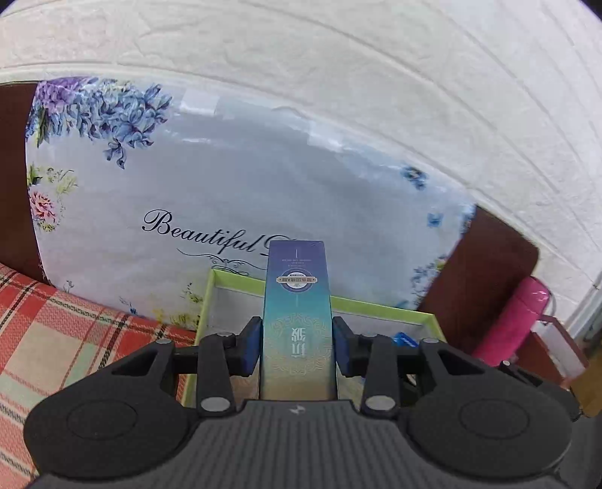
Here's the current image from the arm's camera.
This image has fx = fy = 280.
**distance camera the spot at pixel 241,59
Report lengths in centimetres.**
Approximately 18.9 cm.

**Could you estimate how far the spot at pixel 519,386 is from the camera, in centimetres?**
Approximately 5.2 cm.

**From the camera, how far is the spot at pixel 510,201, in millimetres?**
Approximately 286 mm.

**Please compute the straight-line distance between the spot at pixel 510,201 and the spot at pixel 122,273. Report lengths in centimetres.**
Approximately 48.2 cm.

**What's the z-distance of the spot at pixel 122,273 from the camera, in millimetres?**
Approximately 264 mm.

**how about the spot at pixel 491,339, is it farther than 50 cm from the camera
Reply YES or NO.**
NO.

